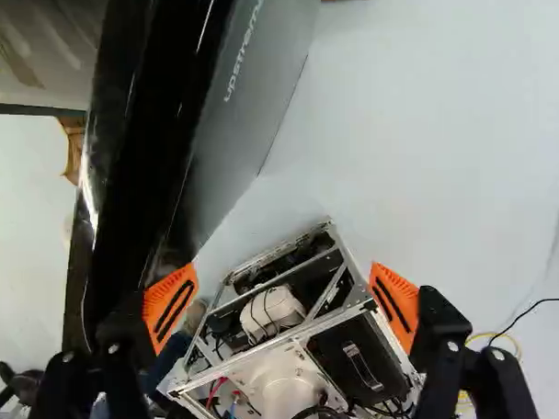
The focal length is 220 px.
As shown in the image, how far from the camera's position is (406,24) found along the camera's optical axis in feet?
2.464

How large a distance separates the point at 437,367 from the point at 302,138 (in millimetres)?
843

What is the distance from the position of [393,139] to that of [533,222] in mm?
786

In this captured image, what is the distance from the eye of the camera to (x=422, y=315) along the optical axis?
113 mm

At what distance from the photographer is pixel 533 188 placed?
90.4cm

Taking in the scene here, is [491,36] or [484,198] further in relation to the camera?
[484,198]

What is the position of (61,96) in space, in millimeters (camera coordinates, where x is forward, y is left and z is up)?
(315, 311, 160)

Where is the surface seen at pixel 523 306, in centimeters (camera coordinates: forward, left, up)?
(107.3, -128.3, -50.8)

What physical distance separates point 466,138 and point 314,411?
1.045 m

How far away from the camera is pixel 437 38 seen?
76.1cm

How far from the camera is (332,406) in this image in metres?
0.498

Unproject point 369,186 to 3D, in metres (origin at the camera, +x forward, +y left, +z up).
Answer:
(0.909, -0.371, 0.091)

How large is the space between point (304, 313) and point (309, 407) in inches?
8.51

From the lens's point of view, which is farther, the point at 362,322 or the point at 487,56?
the point at 487,56

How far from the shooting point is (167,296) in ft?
0.451

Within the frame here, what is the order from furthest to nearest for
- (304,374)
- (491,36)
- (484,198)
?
(484,198) → (491,36) → (304,374)

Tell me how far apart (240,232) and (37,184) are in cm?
89.9

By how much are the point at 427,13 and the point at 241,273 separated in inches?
46.65

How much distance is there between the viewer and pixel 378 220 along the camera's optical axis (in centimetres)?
94.8

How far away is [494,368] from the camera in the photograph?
8.9 centimetres

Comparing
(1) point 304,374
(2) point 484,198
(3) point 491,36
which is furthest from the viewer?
(2) point 484,198

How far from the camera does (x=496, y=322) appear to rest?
3.625 feet
